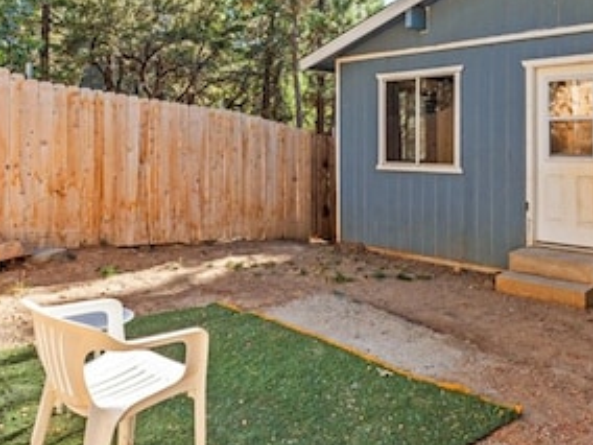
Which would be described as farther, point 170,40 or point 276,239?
point 170,40

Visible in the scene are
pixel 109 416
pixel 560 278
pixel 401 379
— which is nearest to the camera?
pixel 109 416

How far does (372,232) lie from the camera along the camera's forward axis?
25.8ft

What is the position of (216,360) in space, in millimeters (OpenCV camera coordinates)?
(-489, 872, 3911)

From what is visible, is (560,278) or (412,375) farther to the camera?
(560,278)

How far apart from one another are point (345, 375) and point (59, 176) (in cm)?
445

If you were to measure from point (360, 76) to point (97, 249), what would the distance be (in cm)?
396

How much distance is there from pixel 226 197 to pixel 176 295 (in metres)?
2.71

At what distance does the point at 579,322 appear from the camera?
4596 millimetres

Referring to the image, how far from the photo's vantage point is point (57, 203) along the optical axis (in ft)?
21.9

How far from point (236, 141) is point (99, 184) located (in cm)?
195

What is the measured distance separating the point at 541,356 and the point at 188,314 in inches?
109

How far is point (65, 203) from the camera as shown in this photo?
265 inches

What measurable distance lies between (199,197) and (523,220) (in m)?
4.14

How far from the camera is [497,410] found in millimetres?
3014

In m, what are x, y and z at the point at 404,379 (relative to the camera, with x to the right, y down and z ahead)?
(0.66, 0.93, 3.48)

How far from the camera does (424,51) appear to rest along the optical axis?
681cm

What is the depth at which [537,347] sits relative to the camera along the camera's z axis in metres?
4.03

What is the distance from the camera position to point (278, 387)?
11.3 ft

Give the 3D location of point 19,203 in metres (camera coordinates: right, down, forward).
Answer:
(-2.82, -0.23, 6.39)

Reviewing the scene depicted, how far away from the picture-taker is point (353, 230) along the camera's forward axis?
8.13m

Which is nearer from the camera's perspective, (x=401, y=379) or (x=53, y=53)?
(x=401, y=379)

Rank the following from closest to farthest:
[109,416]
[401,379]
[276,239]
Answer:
[109,416] < [401,379] < [276,239]
